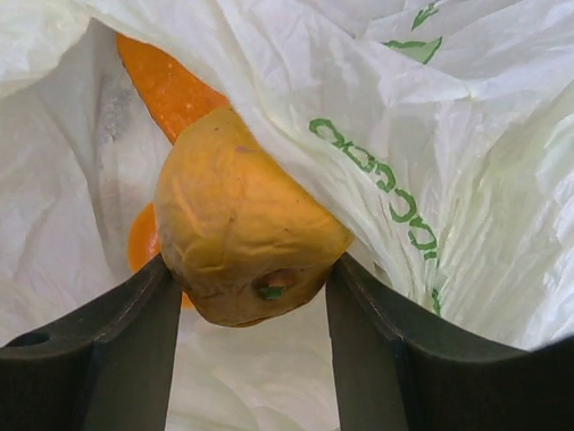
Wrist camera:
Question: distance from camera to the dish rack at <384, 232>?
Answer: not in this picture

Question: Estimate the distance between the camera and the yellow-orange fruit at <236, 218>.
Answer: approx. 10.1 centimetres

